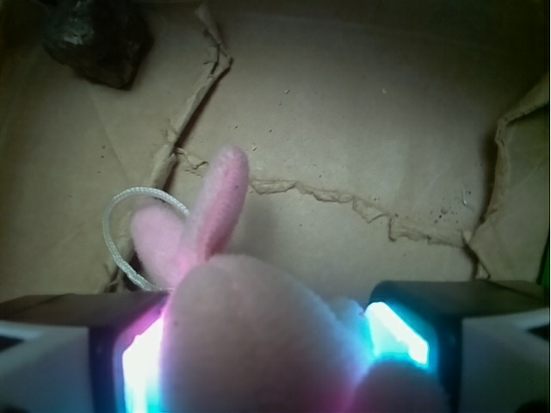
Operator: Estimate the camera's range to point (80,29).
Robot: Roughly 3.4 inches.
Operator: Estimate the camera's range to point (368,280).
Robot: Roughly 3.5 inches.
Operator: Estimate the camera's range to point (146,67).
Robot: Roughly 4.5 inches.
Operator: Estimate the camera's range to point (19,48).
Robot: Roughly 4.9 inches.
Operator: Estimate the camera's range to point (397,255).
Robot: Roughly 3.5 inches.
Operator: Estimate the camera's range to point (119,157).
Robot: Roughly 4.3 inches.
